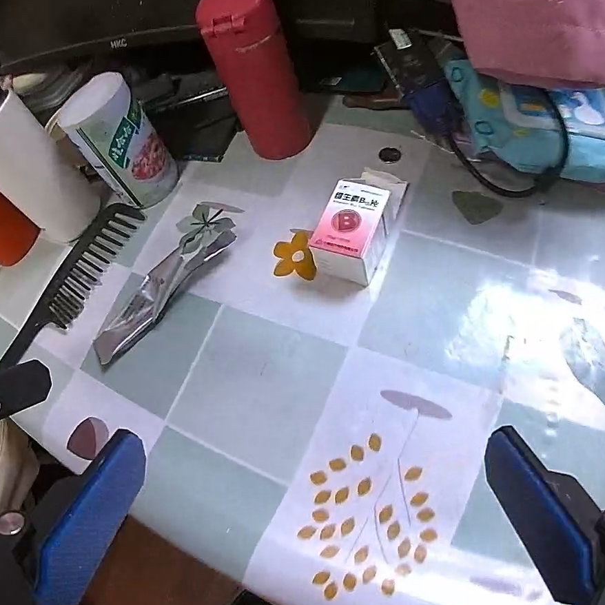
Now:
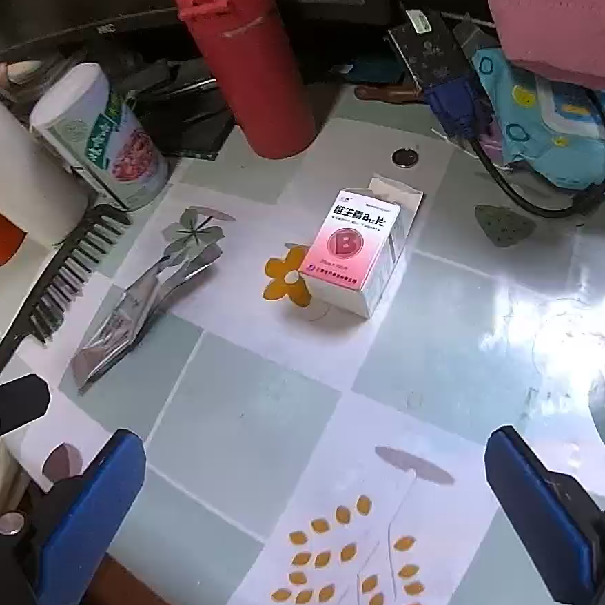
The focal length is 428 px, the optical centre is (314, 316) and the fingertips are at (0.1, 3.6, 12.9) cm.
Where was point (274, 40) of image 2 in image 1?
[279, 56]
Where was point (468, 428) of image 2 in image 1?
[459, 370]
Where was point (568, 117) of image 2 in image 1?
[526, 113]
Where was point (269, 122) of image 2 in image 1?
[272, 127]
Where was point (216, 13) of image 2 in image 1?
[234, 31]
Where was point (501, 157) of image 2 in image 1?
[471, 150]
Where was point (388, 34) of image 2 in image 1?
[374, 50]
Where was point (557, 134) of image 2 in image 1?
[518, 127]
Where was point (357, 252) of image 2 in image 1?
[357, 228]
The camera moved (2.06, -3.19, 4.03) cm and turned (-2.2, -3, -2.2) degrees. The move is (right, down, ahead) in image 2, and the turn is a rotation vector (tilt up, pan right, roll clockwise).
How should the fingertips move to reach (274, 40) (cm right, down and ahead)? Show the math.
Match in image 1: (279, 56)
Lens distortion: too large to triangulate
Estimated depth ≈ 22.4 cm
Right of the camera ≈ -2.5 cm
Down from the camera ≈ -17.1 cm
Offset = (right, down, depth) − fingertips = (-2.5, -17.1, 22.4) − (0.1, 3.6, 12.9) = (-2.6, -20.7, 9.5) cm
Would closing now pinch that exact spot? no
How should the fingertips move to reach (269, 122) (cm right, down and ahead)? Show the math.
Match in image 1: (272, 127)
Lens distortion: significant, but it mostly cancels in the depth
With the camera's turn undone = (272, 127) rotated by (2.2, 3, 2.2) degrees = (302, 107)
Shift in x = 302 − 269 = 33 px
Pixels from centre = 302 − 314 = -12 px
Depth = (focal length × move right − pixels from centre × move ahead) / shift = (428 × 2.06 − (-12) × 4.03) / 33 = (881.68 − (-48.36)) / 33 = 930.04 / 33 = 28.2 cm
Right of the camera ≈ -3.2 cm
Down from the camera ≈ -13.9 cm
Offset = (right, down, depth) − fingertips = (-3.2, -13.9, 28.2) − (0.1, 3.6, 12.9) = (-3.3, -17.5, 15.3) cm
Would closing now pinch that exact spot? no
